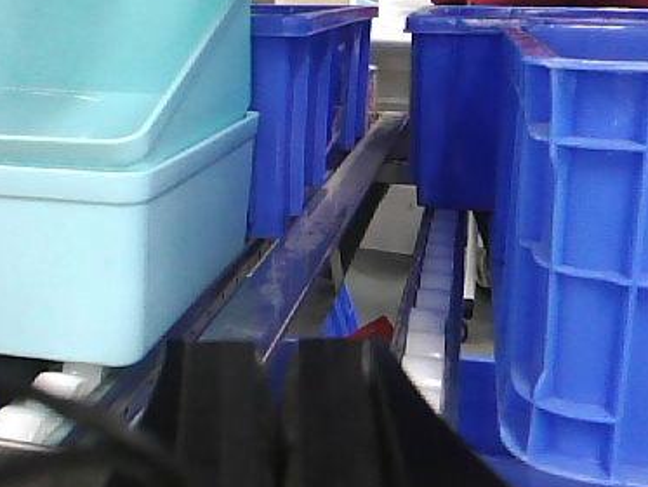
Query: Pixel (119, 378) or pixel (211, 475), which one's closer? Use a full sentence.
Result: Of pixel (211, 475) and pixel (119, 378), the lower depth value goes to pixel (211, 475).
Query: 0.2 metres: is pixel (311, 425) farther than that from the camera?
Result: no
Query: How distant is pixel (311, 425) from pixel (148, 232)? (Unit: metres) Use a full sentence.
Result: The distance separating pixel (148, 232) and pixel (311, 425) is roughly 0.316 metres.
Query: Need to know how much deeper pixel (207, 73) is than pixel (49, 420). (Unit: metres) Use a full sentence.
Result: Behind pixel (49, 420), at a greater camera distance, sits pixel (207, 73), by 0.080 metres.
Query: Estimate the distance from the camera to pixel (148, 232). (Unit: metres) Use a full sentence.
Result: The depth at pixel (148, 232) is 0.405 metres.
